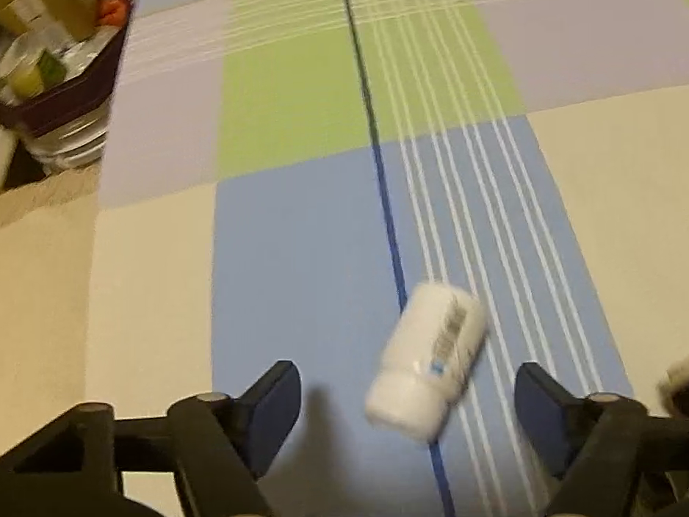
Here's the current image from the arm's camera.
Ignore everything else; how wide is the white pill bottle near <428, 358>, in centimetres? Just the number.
2.7
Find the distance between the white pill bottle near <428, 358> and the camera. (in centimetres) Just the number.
16.5
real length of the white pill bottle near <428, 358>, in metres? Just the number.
0.049
